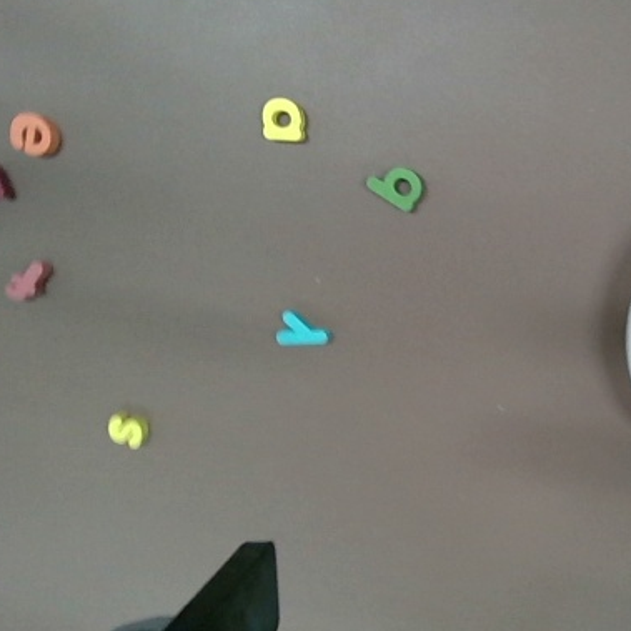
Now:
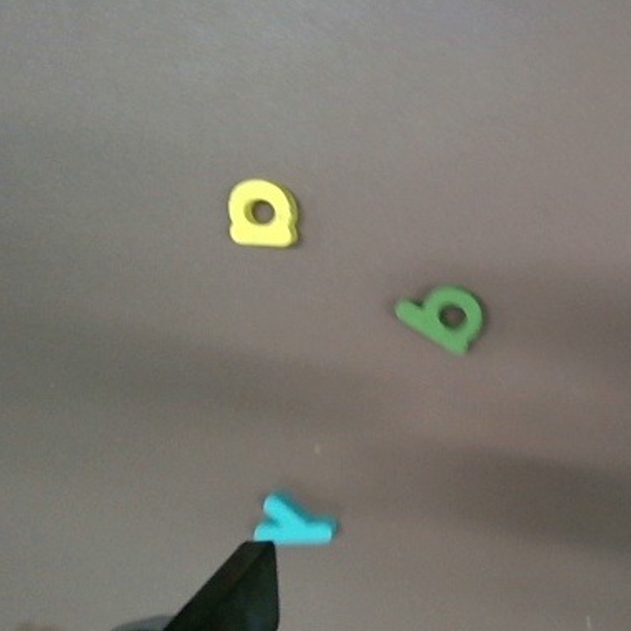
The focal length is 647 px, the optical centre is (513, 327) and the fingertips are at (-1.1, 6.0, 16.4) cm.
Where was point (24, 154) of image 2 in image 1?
[134, 83]
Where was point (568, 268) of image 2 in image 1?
[476, 155]
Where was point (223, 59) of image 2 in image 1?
[259, 22]
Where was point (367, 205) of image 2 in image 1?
[348, 114]
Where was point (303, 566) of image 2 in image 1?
[309, 363]
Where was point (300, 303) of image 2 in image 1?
[307, 180]
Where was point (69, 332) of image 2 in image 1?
[159, 201]
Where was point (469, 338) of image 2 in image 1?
[414, 201]
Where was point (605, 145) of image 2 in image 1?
[497, 74]
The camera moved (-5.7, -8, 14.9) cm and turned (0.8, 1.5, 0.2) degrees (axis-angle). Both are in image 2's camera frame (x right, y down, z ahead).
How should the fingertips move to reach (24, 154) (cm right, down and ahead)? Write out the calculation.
Match in image 1: (134, 83)
Lens distortion: small
Without the rotation = (134, 83) rotated by (-0.8, -1.5, -0.2) degrees = (112, 91)
Parallax in x = 112 − 24 = 88 px
Pixels from centre = 112 − 513 = -401 px
Depth = (focal length × move right − pixels from centre × move ahead) ÷ parallax = (647 × (-5.7) − (-401) × 14.9) ÷ 88 = (-3687.9 − (-5974.9)) ÷ 88 = 2287 ÷ 88 = 26.0 cm
Right of the camera ≈ -20.0 cm
Down from the camera ≈ -7.0 cm
From the fingertips = (right, down, depth) − fingertips = (-20.0, -7.0, 26.0) − (-1.1, 6.0, 16.4) = (-18.9, -13.0, 9.6) cm
Is that point where the fingertips would close? no
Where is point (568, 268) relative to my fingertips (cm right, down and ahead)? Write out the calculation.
Match in image 1: (476, 155)
Lens distortion: small
Without the rotation = (476, 155) rotated by (-0.8, -1.5, -0.2) degrees = (459, 164)
Parallax in x = 459 − 568 = -109 px
Pixels from centre = 459 − 513 = -54 px
Depth = (focal length × move right − pixels from centre × move ahead) ÷ parallax = (647 × (-5.7) − (-54) × 14.9) ÷ (-109) = (-3687.9 − (-804.6)) ÷ (-109) = -2883.3 ÷ (-109) = 26.5 cm
Right of the camera = (x − centre x) × depth ÷ focal length = (568 − 513) × 26.5 ÷ 647 = 2.3 cm
Down from the camera = (y − centre y) × depth ÷ focal length = (268 − 327) × 26.5 ÷ 647 = -2.4 cm
From the fingertips = (right, down, depth) − fingertips = (2.3, -2.4, 26.5) − (-1.1, 6.0, 16.4) = (3.4, -8.4, 10.1) cm
Is that point where the fingertips would close? no
